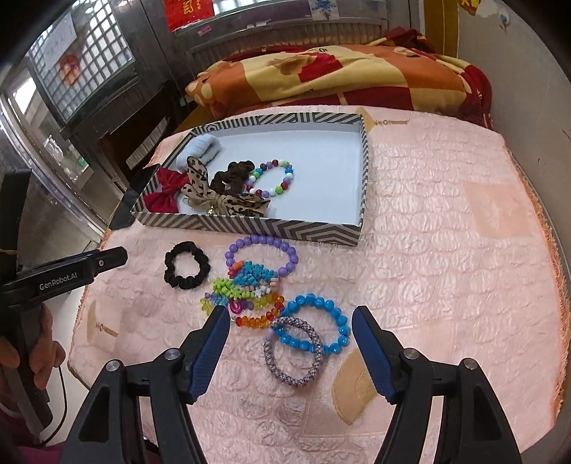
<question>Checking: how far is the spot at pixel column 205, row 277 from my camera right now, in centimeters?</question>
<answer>I'd estimate 23.3 cm.</answer>
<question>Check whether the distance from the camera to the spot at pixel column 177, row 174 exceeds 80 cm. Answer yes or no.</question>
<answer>no</answer>
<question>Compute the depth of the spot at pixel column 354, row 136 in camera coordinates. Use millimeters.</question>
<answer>Roughly 306 mm.</answer>
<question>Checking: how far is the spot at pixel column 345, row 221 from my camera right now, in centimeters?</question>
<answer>Its depth is about 23.2 cm.</answer>
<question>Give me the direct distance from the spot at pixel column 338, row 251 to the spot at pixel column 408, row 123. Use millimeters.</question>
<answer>I'd say 287 mm.</answer>
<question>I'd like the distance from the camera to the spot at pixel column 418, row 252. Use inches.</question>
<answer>The camera is 8.0 in from the spot at pixel column 418, row 252.</answer>
